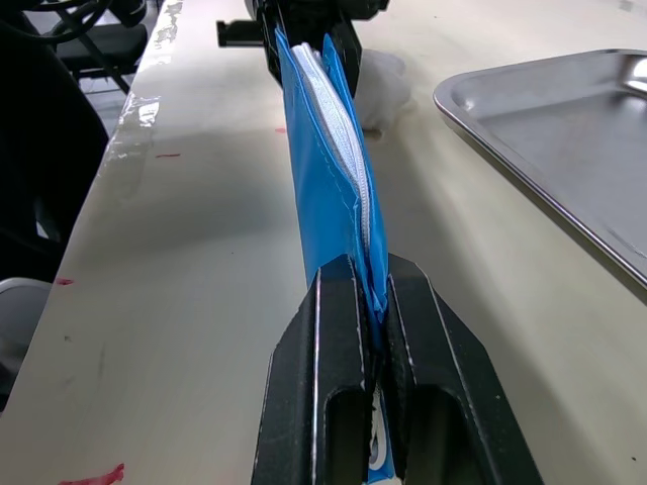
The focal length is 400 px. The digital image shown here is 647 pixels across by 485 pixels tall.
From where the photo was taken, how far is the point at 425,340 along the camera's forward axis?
0.064m

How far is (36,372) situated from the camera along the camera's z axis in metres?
0.149

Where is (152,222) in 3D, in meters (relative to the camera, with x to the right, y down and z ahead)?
(-0.092, -0.010, 0.212)

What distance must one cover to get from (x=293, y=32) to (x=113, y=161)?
0.144m

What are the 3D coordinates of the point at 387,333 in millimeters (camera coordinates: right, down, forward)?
(11, 16, 68)

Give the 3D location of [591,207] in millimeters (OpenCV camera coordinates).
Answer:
(142, -18, 207)

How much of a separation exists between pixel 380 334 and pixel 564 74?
0.314m

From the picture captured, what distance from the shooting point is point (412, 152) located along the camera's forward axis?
255mm

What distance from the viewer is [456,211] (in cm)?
21.0

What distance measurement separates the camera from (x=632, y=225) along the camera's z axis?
19.6 centimetres

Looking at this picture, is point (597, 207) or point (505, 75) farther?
point (505, 75)

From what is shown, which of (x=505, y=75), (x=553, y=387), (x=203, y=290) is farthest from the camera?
(x=505, y=75)

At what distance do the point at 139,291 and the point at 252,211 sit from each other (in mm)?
69

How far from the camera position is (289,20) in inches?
8.51

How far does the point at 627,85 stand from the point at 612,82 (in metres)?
0.013

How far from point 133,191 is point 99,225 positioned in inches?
1.26

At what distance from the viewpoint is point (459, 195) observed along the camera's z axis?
22.1cm

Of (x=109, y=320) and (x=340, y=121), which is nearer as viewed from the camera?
(x=340, y=121)

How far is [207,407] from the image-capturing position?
0.450ft

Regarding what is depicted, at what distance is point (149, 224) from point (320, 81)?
128 mm

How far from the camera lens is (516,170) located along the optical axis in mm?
222

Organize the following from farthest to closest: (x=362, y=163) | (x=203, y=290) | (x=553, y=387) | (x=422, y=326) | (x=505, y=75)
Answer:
(x=505, y=75), (x=203, y=290), (x=553, y=387), (x=362, y=163), (x=422, y=326)

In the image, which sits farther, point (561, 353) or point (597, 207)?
point (597, 207)
